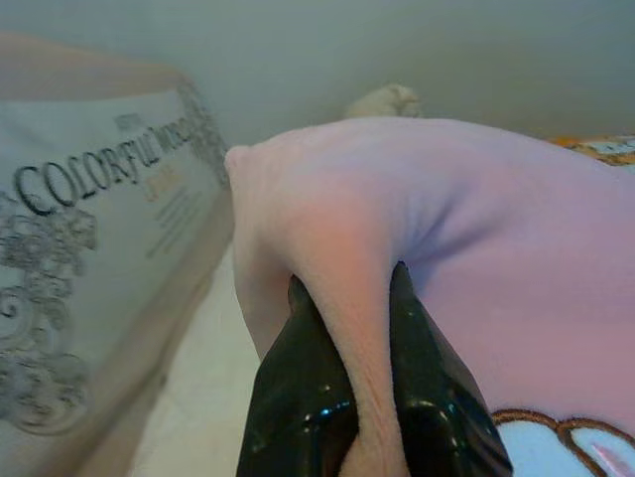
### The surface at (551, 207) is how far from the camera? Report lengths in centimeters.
The depth is 13.0 centimeters.

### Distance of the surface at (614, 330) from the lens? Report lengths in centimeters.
Roughly 11.3 centimeters.

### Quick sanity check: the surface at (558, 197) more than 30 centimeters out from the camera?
No.

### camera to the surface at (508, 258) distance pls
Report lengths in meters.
Around 0.118 meters.

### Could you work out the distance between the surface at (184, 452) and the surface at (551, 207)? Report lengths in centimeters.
Around 37.8 centimeters.

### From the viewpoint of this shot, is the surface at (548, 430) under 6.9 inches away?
Yes.

